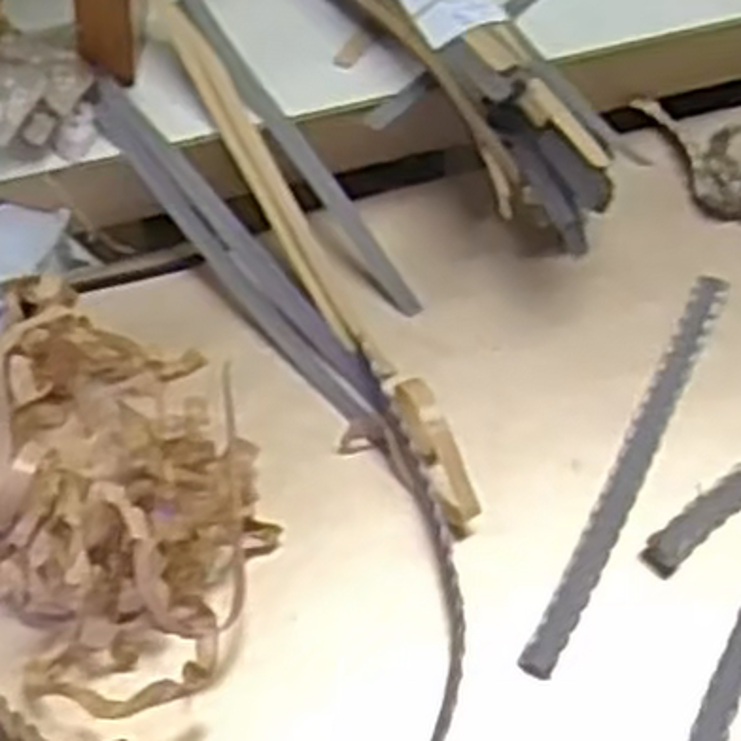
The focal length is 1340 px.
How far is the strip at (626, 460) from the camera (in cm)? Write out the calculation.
Edges: (719, 278), (532, 677)
True span ~ 16.8 cm
Span in pixels = sqrt((719 - 532)**2 + (677 - 278)**2) = 441 px
Distance = focal length * true span / span in pixels = 1340 * 16.8 / 441 = 51.0 cm
